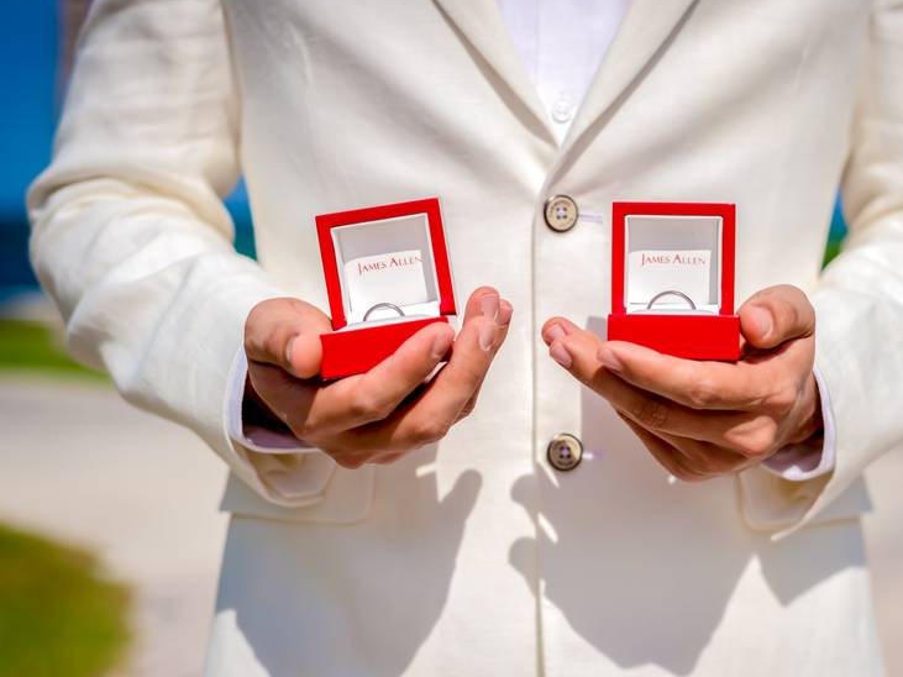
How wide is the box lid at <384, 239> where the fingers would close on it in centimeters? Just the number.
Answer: 5.7
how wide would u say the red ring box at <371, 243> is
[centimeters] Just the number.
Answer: 6.7
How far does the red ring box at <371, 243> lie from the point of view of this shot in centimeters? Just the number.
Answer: 67.7
